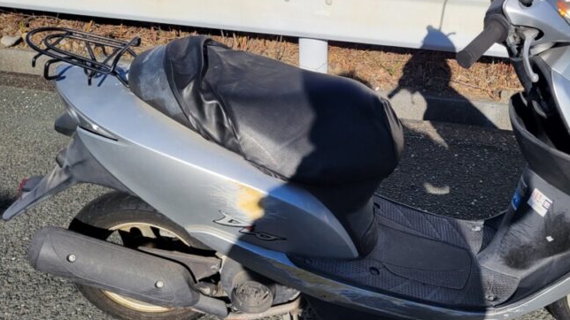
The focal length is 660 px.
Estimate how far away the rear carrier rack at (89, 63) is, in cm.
137.8
